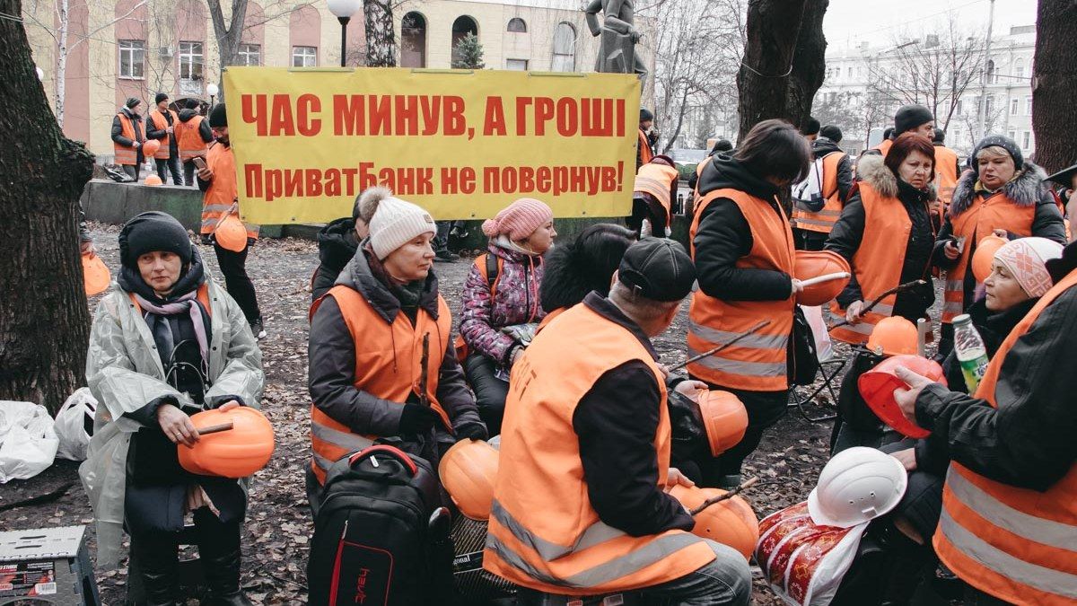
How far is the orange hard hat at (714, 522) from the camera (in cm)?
321.5
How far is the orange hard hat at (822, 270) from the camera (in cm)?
455.5
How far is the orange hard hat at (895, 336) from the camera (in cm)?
477.0
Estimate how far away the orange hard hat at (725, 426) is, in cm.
374.4
